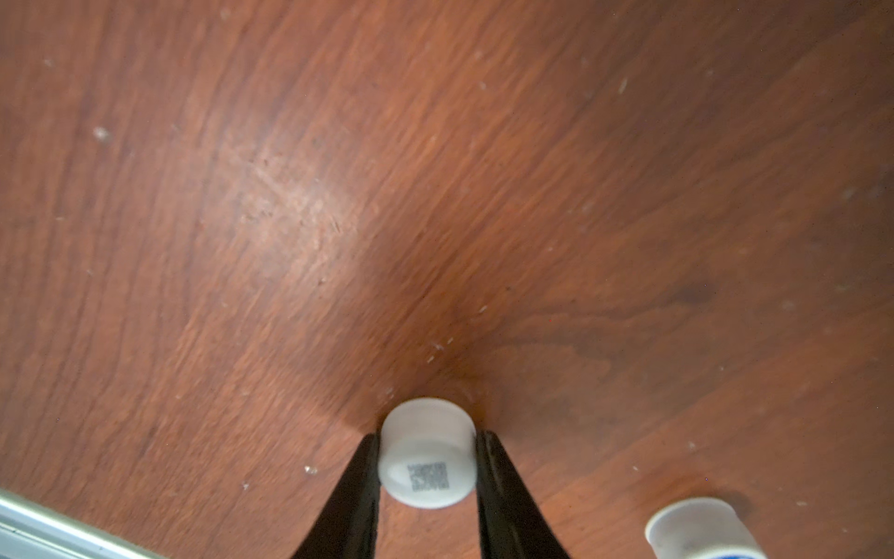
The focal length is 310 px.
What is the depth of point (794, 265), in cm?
7.7
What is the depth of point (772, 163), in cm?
6.7
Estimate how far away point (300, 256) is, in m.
0.074
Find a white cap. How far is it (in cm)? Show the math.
Location: (425, 459)
Opposite edges: (427, 398), (427, 508)
Span in pixels = 508 - 398 = 110 px
True span ≈ 3.0 cm
Depth = focal length · true span / span in pixels = 310 · 3.0 / 110 = 8.5 cm
